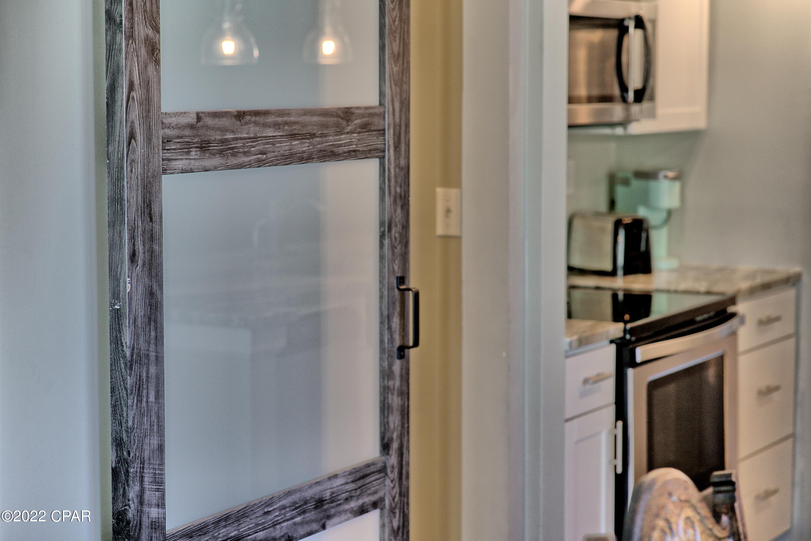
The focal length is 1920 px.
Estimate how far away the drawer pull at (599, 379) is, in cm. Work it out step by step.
Opposite edges: (582, 383), (613, 373)
Real size ≈ 7.9 cm
Size in pixels = √((613 − 582)² + (383 − 373)²) = 33 px
Distance from the camera = focal length × real size ÷ size in pixels = 1920 × 7.9 ÷ 33 = 459.6 cm
